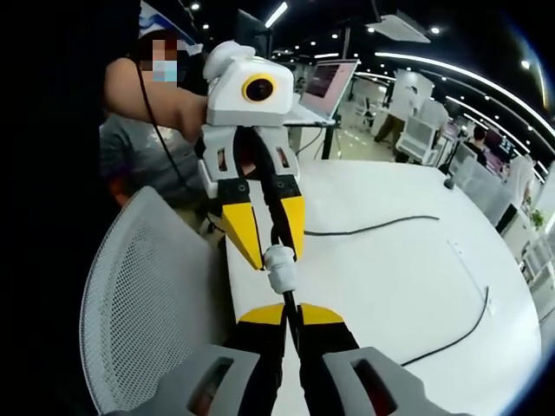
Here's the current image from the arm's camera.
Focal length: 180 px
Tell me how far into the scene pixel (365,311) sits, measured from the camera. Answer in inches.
10 in.
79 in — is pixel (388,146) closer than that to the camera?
no
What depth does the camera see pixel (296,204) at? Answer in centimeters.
Somewhere near 15 cm.
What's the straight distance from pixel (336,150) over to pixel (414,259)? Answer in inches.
That's roughly 105 in.
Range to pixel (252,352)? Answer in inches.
Its depth is about 2 in.
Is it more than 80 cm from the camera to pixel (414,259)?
no
